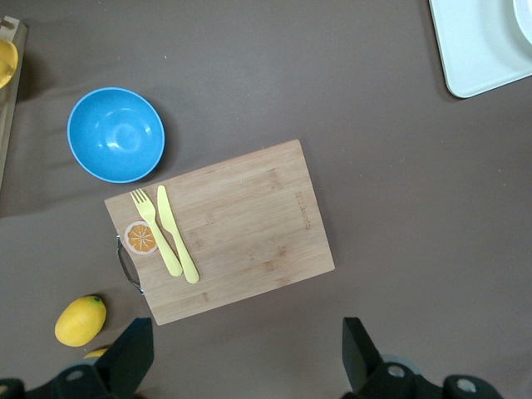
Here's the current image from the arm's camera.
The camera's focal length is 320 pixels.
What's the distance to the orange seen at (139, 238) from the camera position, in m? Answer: 0.526 m
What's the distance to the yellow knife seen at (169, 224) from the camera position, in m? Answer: 0.525 m
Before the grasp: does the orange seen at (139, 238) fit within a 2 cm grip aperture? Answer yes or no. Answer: No
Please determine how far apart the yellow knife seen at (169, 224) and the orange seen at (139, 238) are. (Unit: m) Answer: 0.055 m
